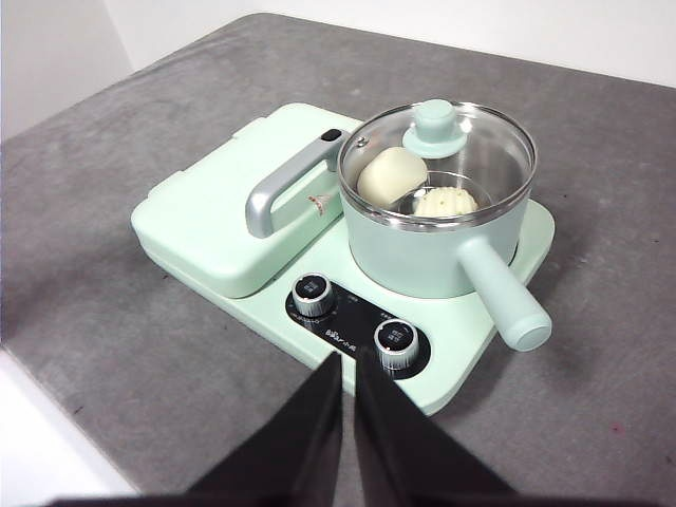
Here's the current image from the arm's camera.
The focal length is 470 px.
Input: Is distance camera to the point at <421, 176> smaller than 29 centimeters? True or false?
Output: False
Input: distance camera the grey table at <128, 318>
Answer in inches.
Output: 19.4 inches
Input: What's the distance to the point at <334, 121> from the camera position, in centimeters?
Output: 53.1 centimeters
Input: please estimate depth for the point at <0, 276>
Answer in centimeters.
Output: 56.1 centimeters
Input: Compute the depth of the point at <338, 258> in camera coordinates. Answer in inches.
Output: 17.4 inches
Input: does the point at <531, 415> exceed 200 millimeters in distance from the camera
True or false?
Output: True
